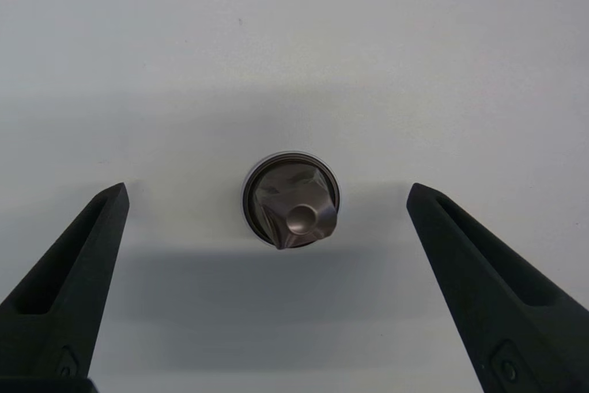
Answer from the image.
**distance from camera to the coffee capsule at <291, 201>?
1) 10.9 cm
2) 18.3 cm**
1

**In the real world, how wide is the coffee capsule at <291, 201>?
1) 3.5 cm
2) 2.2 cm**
1

